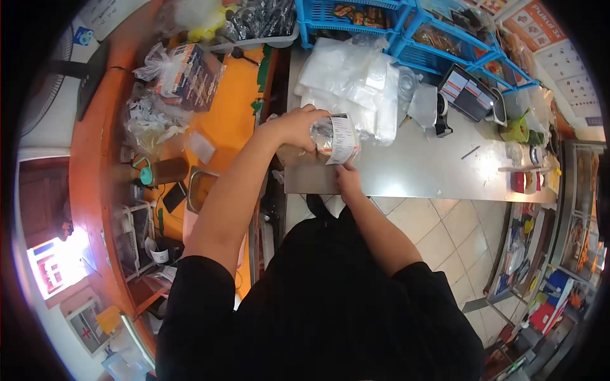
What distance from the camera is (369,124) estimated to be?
56.5cm

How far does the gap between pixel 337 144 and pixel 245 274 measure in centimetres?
57.9

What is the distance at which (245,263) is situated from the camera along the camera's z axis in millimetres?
681

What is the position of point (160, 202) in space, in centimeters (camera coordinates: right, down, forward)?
(-72.7, 2.0, 70.8)

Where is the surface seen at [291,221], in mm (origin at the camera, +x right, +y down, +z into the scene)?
(-188, 184, 1530)

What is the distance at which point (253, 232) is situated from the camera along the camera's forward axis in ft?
2.275

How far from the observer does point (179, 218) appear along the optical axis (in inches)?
27.50

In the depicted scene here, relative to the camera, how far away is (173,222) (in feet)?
2.317

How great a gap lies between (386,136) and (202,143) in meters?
0.663

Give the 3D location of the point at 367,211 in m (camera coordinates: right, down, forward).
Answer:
(0.132, 0.034, 0.482)

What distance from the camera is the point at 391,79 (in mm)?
542

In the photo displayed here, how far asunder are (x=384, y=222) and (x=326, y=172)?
10.10 inches

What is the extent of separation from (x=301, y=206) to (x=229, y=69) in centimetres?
113.2

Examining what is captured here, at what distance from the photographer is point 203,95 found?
1.806 feet

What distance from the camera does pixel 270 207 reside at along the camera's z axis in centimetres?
146.2

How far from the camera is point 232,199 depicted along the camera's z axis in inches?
12.08

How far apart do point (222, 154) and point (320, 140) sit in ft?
1.248
